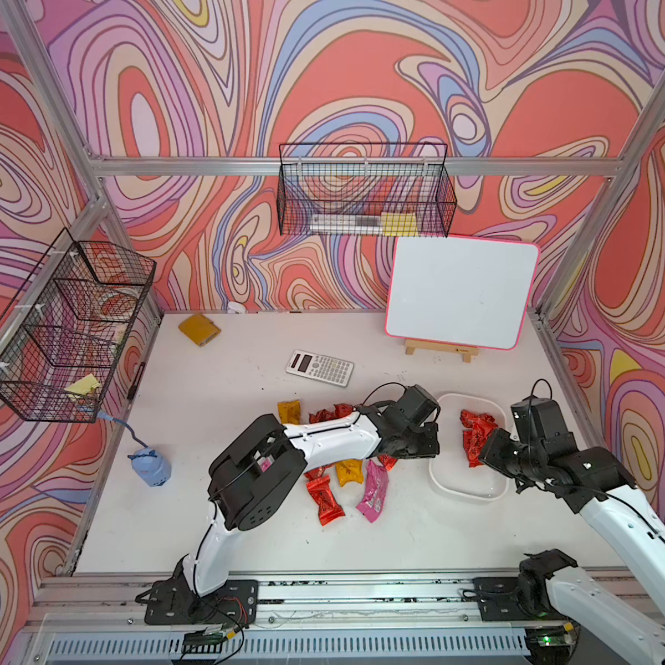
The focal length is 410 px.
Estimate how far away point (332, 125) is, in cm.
86.9
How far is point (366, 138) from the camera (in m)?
0.893
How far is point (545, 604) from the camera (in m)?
0.651
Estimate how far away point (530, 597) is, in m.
0.665
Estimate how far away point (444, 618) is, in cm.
74.3
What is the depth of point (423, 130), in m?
0.878
